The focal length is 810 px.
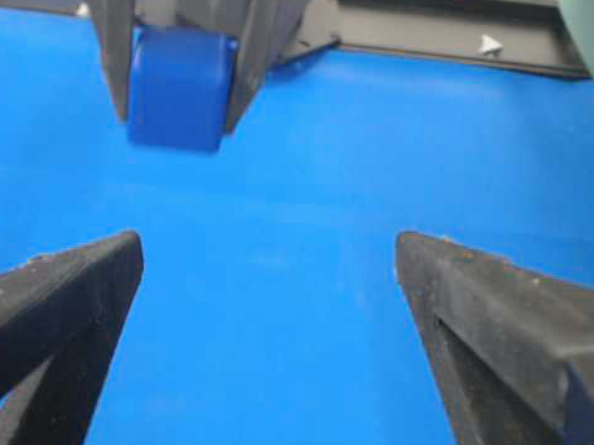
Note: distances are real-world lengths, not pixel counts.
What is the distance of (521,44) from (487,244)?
12.92 inches

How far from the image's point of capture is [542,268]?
1.882 feet

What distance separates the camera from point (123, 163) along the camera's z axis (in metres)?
0.583

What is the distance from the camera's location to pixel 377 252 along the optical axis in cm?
55.9

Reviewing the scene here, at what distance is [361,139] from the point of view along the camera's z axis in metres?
0.656

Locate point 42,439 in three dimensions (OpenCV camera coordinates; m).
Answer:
(-0.038, 0.032, 0.119)

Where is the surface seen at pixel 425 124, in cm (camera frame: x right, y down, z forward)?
(10.9, -8.3, 68.7)

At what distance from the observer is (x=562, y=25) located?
0.877m

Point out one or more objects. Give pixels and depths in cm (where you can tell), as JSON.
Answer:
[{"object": "block", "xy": [181, 88]}, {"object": "black frame rail", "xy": [447, 24], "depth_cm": 83.4}]

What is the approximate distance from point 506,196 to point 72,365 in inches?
21.24

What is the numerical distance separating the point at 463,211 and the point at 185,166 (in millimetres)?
210

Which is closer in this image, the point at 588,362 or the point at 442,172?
the point at 588,362

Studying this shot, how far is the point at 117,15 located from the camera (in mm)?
252

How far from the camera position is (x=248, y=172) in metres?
0.600

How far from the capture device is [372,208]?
593mm

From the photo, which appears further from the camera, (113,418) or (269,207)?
(269,207)

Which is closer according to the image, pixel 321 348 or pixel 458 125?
pixel 321 348

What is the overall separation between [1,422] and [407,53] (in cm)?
68.3
